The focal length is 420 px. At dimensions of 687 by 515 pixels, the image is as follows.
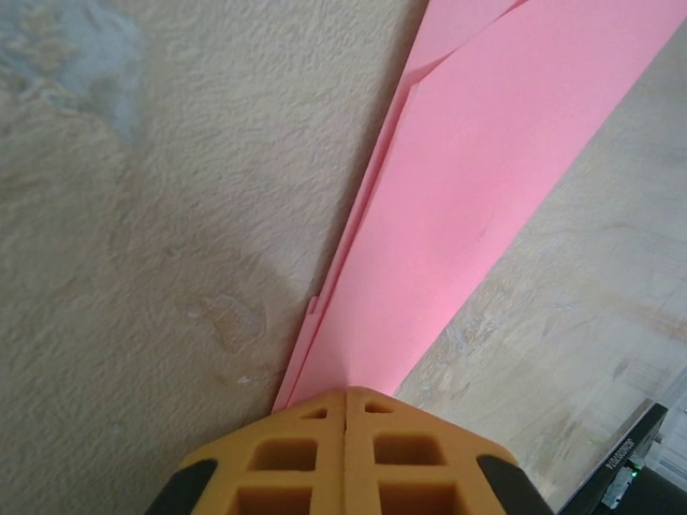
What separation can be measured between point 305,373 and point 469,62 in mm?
68

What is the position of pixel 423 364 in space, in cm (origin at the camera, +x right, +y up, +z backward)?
(2.2, -2.9, -11.0)

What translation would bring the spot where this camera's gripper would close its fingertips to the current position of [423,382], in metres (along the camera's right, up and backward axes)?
(0.022, -0.001, -0.020)

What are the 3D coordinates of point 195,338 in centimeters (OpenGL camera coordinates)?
(-2.3, -1.3, -6.6)

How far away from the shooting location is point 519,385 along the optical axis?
15.9cm

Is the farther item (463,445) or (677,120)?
(677,120)

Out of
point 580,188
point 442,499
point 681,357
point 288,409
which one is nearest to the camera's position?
point 442,499

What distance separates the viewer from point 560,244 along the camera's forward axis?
135 millimetres

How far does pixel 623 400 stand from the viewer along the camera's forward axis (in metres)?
0.30

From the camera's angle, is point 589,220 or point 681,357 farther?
point 681,357

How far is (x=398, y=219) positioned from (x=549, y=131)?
0.05 metres

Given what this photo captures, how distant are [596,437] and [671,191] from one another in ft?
0.64

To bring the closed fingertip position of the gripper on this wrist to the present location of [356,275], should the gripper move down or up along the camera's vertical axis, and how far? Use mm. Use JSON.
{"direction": "up", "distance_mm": 30}

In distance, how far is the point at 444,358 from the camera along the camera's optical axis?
4.58 inches

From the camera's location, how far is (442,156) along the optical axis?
0.277 feet

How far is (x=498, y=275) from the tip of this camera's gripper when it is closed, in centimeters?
5.8

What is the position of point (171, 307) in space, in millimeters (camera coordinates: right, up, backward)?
(-25, -8, -61)

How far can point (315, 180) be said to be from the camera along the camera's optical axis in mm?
68

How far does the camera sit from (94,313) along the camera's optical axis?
0.180ft

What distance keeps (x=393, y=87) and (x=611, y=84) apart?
83mm

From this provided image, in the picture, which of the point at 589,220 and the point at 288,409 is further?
the point at 589,220

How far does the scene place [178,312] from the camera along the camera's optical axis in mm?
62

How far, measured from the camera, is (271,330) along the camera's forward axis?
0.07 m

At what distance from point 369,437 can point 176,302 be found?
3.8 cm

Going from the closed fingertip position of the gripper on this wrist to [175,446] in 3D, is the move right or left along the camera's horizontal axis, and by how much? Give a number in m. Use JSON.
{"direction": "left", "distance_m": 0.029}

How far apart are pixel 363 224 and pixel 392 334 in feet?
0.10

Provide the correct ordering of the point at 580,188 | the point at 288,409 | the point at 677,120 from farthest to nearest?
the point at 677,120, the point at 580,188, the point at 288,409
